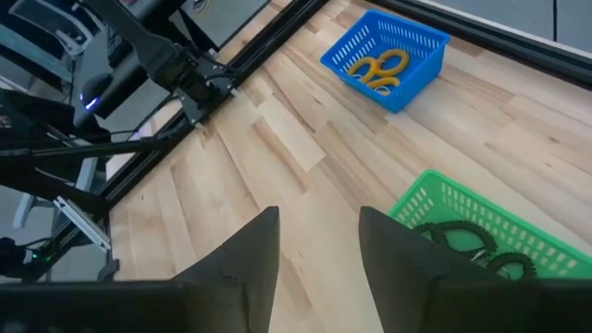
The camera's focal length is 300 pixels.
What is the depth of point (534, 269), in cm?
26.8
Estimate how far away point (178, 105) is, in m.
0.752
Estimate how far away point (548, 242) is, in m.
0.235
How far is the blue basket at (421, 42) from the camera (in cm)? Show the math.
Real span ≈ 11.9 cm
Edge pixels: (356, 89), (421, 24)
Apparent span = √((421 - 356)² + (89 - 24)²) = 92 px
Distance from the camera = focal length × real span / apparent span = 300 × 11.9 / 92 = 38.8 cm
